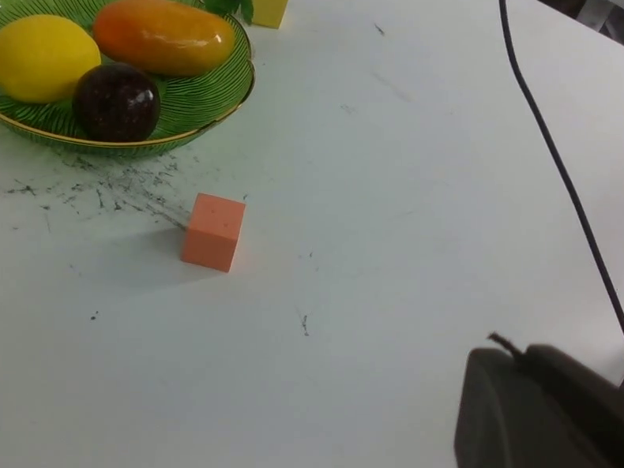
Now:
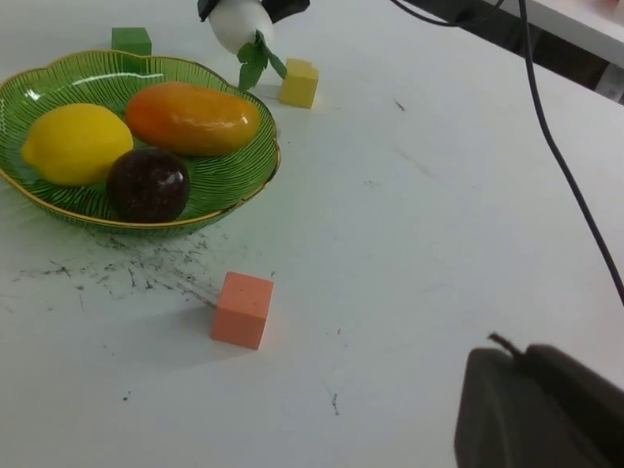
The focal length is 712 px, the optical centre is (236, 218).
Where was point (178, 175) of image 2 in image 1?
[148, 93]
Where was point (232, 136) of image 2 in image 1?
[205, 56]
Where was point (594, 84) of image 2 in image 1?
[575, 14]
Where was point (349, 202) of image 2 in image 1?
[324, 126]
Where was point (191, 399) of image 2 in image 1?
[159, 320]
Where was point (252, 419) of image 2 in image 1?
[221, 340]
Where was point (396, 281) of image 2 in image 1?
[369, 206]
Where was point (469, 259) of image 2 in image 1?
[442, 186]
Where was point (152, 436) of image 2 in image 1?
[120, 356]
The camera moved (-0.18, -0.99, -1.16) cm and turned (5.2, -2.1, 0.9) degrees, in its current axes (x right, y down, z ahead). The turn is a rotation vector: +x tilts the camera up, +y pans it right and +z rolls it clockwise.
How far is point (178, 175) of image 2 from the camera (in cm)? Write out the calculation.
In image 1: (148, 93)
Lens distortion: small
Without the rotation = (148, 93) rotated by (-5.2, 2.1, -0.9) degrees = (174, 160)
Parallax in y = 160 - 175 = -15 px
Pixels from centre = 160 - 218 = -58 px
Depth = (focal length × move down - pixels from centre × move ahead) / parallax = (712 × (-0.99) - (-58) × (-1.16)) / (-15) = (-704.88 - 67.28) / (-15) = -772.16 / (-15) = 51.5 cm
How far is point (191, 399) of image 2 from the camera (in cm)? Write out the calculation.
In image 1: (159, 320)
Lens distortion: small
Without the rotation = (159, 320) rotated by (-5.2, 2.1, -0.9) degrees = (186, 388)
Parallax in y = 388 - 399 = -11 px
Pixels from centre = 388 - 218 = 170 px
Depth = (focal length × move down - pixels from centre × move ahead) / parallax = (712 × (-0.99) - 170 × (-1.16)) / (-11) = (-704.88 - (-197.2)) / (-11) = -507.68 / (-11) = 46.2 cm
